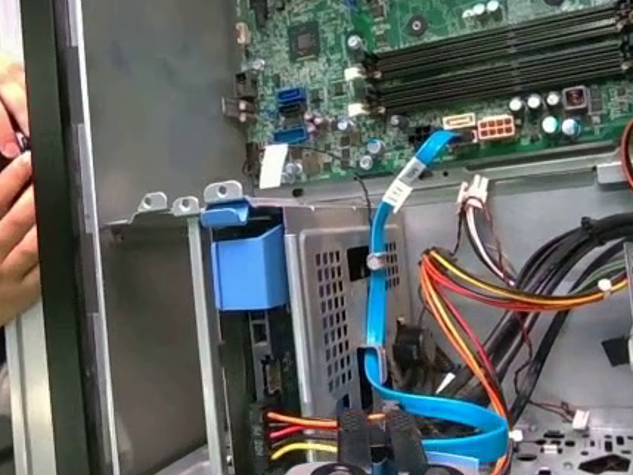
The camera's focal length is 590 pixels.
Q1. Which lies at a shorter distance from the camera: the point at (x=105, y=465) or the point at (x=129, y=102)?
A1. the point at (x=105, y=465)

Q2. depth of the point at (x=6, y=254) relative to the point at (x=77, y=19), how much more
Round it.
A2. about 22 centimeters

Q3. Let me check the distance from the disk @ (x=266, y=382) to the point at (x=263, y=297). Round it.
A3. about 3 centimeters

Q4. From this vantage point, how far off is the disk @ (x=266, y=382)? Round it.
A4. about 22 centimeters

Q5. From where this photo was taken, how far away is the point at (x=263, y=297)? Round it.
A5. about 21 centimeters

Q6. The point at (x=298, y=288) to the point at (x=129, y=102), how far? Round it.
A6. about 14 centimeters

